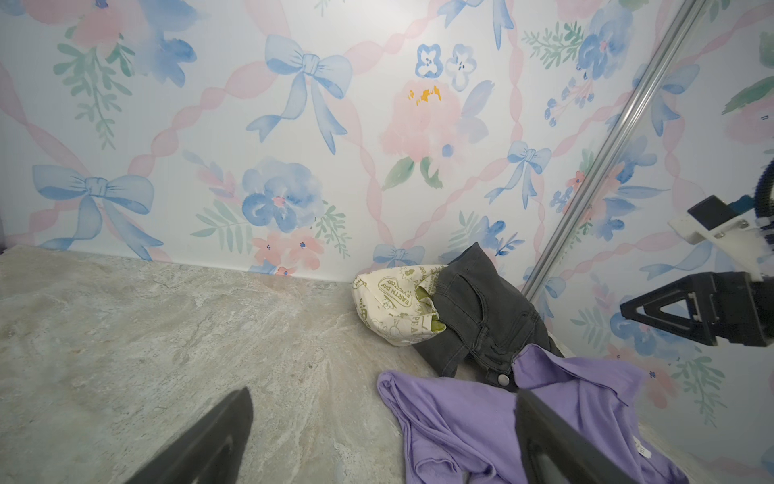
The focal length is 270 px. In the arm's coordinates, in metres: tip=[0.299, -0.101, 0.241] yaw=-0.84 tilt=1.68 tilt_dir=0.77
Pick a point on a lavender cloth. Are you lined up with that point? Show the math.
Lavender cloth: pixel (455, 416)
Spot straight below the gripper: below the image
Error right in the image ≈ 0.164 m
Error up in the image ≈ 0.185 m
Image right, in the arm's axes = (cos(yaw), sin(yaw)) = (cos(-0.84), sin(-0.84)) = (0.667, -0.745)
Image up, in the arm's axes = (-sin(yaw), cos(yaw)) = (0.745, 0.667)
Move = error right × image right + error up × image up = 0.164 × (0.667, -0.745) + 0.185 × (0.745, 0.667) = (0.247, 0.001) m
Goal = tip + move = (0.299, -0.101) + (0.247, 0.001) = (0.546, -0.100) m
Length of the move = √(0.247² + 0.001²) = 0.247 m
Lined up (within 0.02 m)? 0.247 ≥ 0.02, so no
